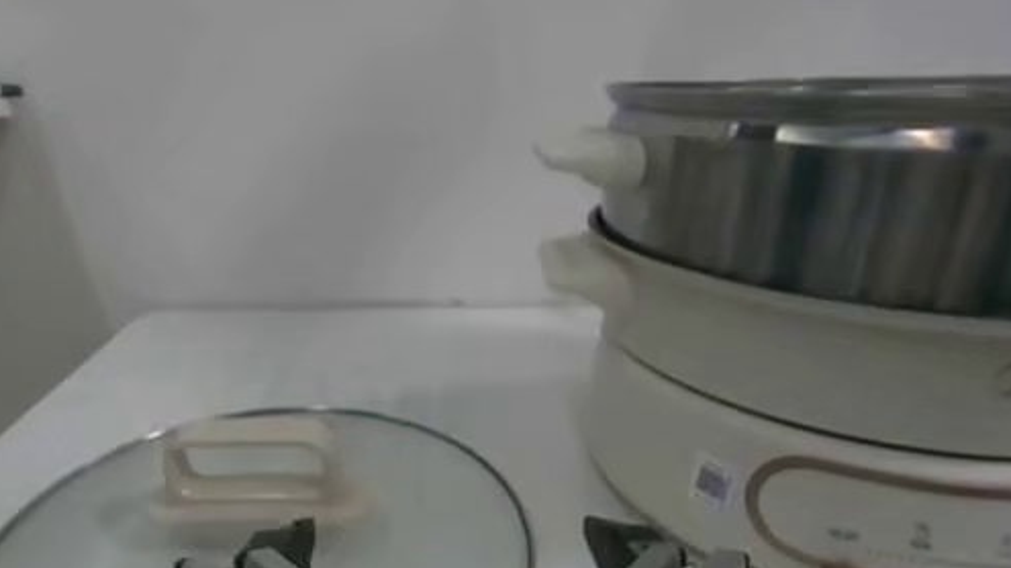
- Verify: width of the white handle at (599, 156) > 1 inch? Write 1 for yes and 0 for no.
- 1
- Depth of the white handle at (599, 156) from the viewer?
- 0.314 meters
